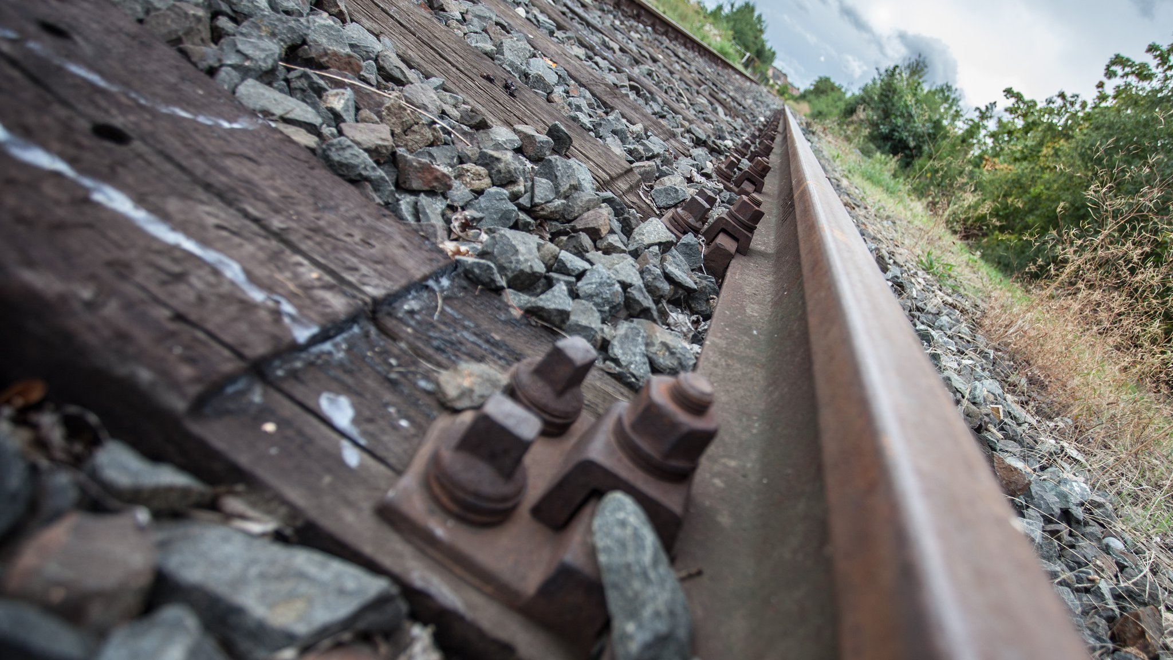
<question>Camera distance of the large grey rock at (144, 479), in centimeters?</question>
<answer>~34.1 cm.</answer>
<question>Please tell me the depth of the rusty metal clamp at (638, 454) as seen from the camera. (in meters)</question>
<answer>~0.460 m.</answer>
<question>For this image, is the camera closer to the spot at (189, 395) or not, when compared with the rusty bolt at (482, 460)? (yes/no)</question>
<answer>Yes.</answer>
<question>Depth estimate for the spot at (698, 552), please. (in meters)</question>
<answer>~0.462 m.</answer>
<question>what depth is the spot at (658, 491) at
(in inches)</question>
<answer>~17.8 in.</answer>
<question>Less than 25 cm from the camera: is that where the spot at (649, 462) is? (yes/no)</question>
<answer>No.</answer>
